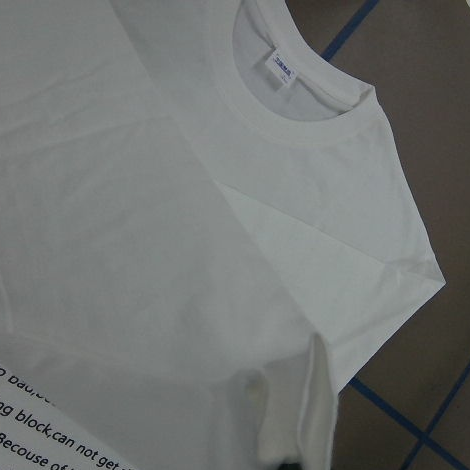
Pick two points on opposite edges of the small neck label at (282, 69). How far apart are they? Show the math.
Real size ≈ 2.9 cm
Edge pixels: (270, 56), (292, 80)
Apparent size = sqrt((292 - 270)^2 + (80 - 56)^2) = 33 px
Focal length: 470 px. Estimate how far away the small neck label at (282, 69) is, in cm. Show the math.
Distance from the camera = focal length * real size / apparent size = 470 * 2.9 / 33 = 41.3 cm
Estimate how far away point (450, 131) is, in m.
0.518
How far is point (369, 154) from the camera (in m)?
0.474
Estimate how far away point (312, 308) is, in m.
0.465
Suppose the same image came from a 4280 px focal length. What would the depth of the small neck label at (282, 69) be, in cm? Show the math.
Distance from the camera = focal length * real size / apparent size = 4280 * 2.9 / 33 = 376.1 cm
